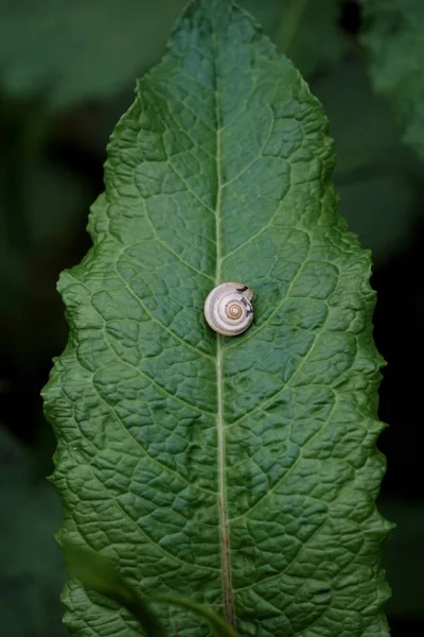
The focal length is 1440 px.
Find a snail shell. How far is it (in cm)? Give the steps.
Pixel: (229, 309)
Edge pixels: (223, 333), (236, 283)
Apparent size = sqrt((236 - 223)^2 + (333 - 283)^2) = 52 px
True size ≈ 1.5 cm
Distance = focal length * true size / apparent size = 1440 * 1.5 / 52 = 41.5 cm
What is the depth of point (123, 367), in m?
0.421
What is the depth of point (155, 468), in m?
0.419
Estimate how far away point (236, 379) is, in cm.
42.5
